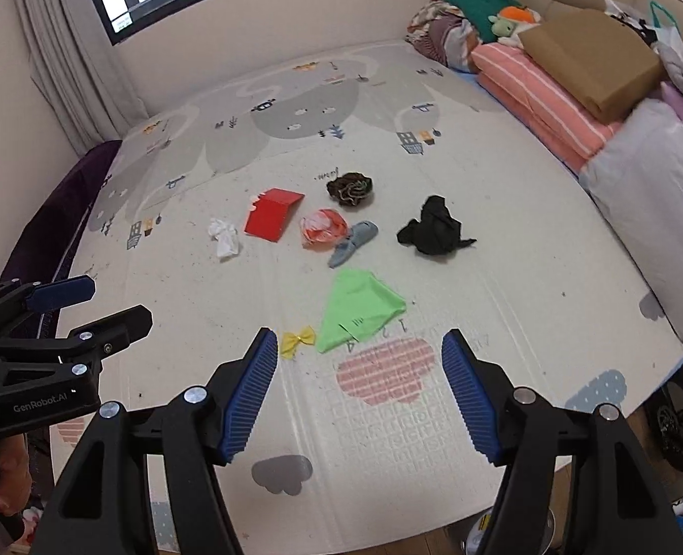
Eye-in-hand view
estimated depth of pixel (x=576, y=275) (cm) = 50.4
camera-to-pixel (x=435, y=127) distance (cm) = 78.5
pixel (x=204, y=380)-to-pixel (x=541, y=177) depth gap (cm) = 11.6
